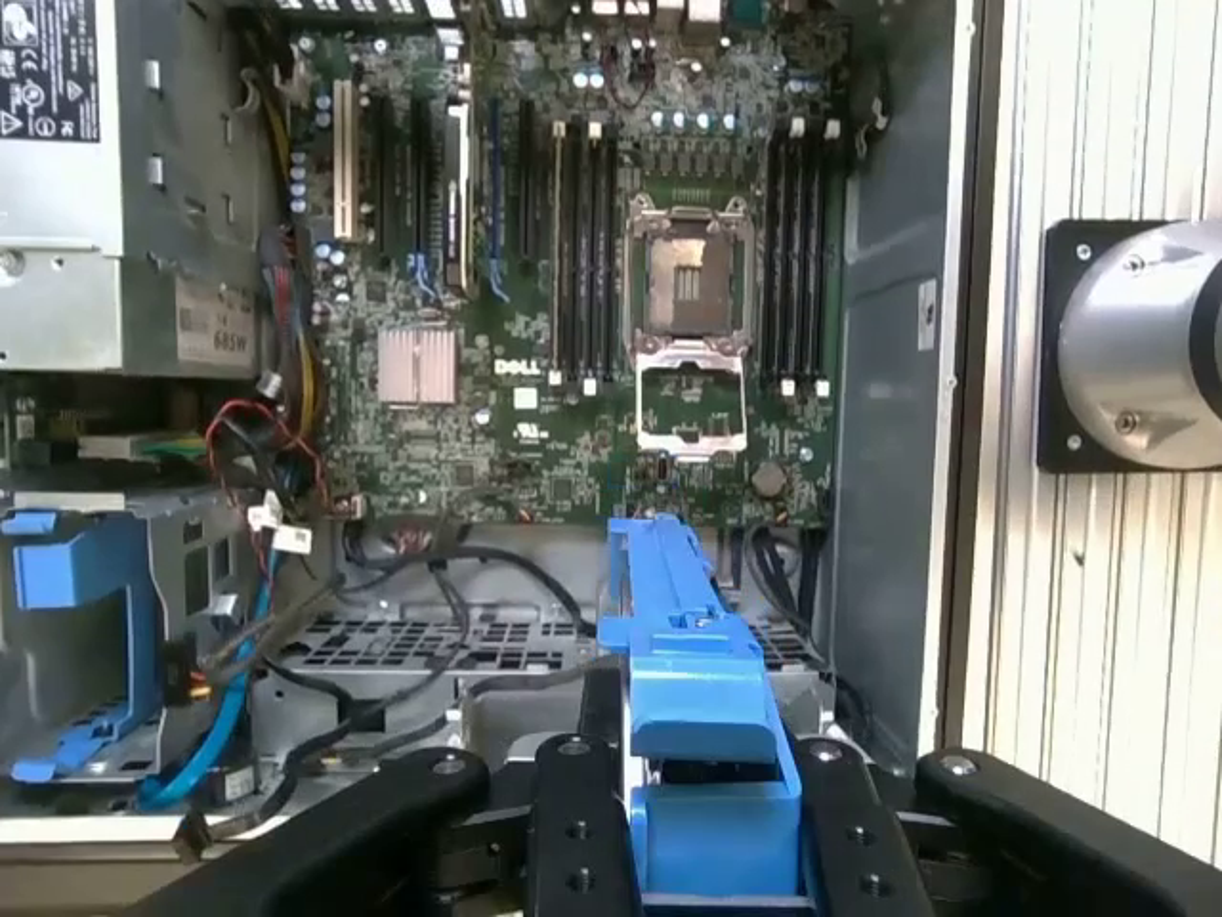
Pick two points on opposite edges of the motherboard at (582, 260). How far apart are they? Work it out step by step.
Actual span ≈ 31.2 cm
Edge pixels: (312, 255), (837, 265)
Span in the image = √((837 − 312)² + (265 − 255)²) = 525 px
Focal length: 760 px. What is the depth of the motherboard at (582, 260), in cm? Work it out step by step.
Distance = focal length × actual span / span in the image = 760 × 31.2 / 525 = 45.2 cm
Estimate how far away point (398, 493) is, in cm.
46.1
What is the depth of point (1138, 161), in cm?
48.8
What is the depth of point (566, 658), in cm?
40.9
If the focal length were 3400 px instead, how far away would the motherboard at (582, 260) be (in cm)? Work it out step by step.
Distance = focal length × actual span / span in the image = 3400 × 31.2 / 525 = 202.1 cm
